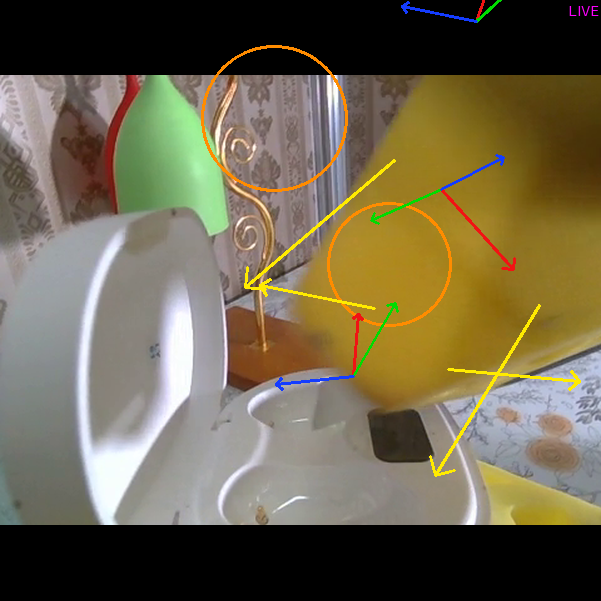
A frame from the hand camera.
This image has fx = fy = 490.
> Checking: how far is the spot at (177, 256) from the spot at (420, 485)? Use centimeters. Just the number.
5.2
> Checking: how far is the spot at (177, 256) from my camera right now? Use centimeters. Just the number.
8.3
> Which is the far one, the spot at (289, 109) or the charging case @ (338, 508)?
spot at (289, 109)
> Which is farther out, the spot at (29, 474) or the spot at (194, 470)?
spot at (194, 470)
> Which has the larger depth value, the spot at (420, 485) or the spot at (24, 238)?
spot at (24, 238)
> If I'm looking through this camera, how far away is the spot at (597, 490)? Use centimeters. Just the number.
33.1
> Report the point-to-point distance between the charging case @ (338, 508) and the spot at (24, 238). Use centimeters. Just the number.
50.2
